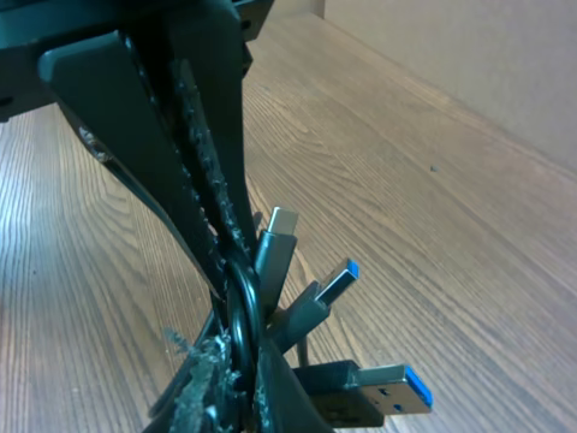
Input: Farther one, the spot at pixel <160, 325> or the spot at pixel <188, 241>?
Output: spot at pixel <160, 325>
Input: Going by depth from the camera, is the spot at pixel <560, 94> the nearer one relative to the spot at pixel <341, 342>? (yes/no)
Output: no
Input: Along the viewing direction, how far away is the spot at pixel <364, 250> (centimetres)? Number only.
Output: 43.6
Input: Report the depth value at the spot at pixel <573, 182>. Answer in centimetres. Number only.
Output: 52.3
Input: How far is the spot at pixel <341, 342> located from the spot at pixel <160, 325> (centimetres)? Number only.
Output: 17.2
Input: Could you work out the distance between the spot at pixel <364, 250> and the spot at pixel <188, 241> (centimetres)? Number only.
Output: 35.1
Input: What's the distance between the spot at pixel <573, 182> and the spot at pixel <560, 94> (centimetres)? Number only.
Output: 11.1
